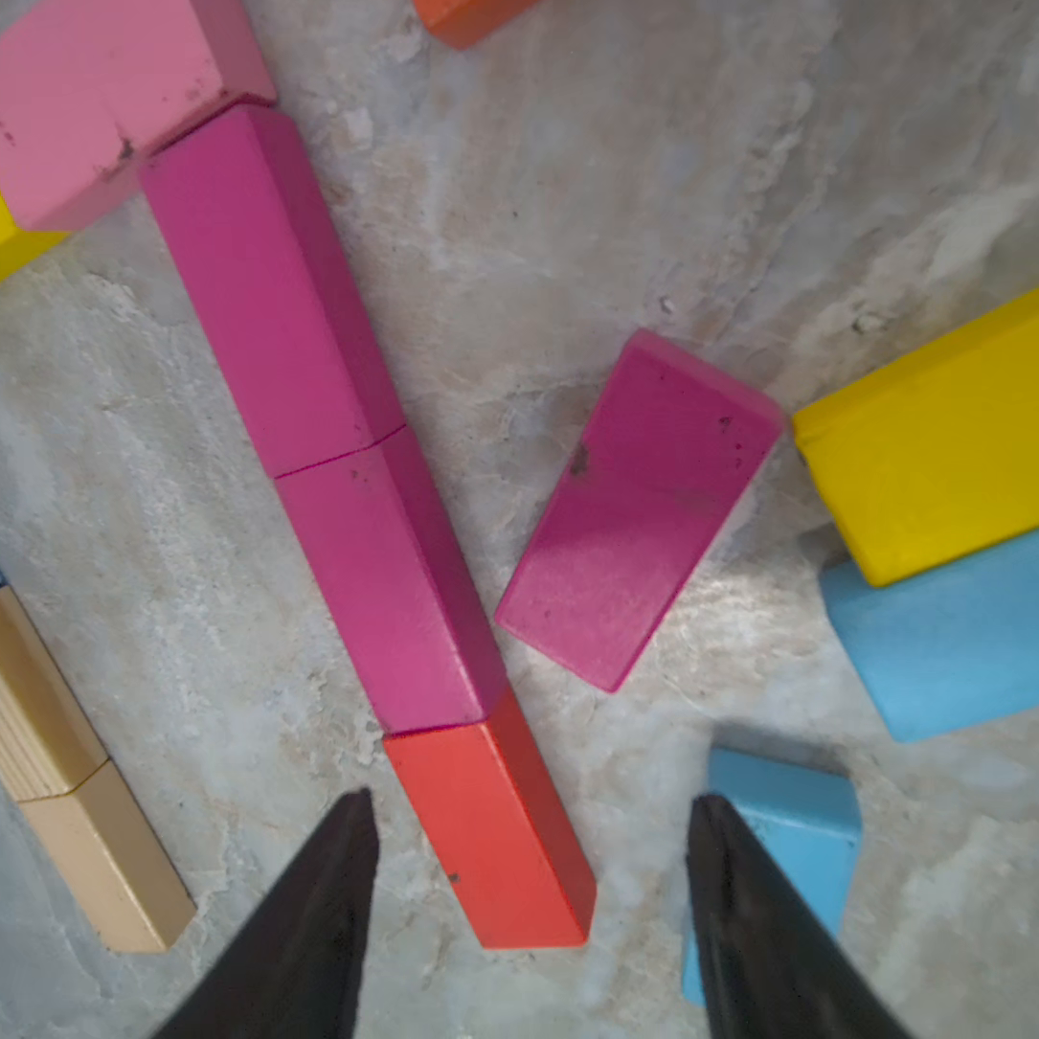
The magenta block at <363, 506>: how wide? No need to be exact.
About 31 millimetres.
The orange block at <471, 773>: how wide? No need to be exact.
About 32 millimetres.
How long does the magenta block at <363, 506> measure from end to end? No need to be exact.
About 59 millimetres.
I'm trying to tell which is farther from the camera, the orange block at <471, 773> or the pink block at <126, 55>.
The orange block.
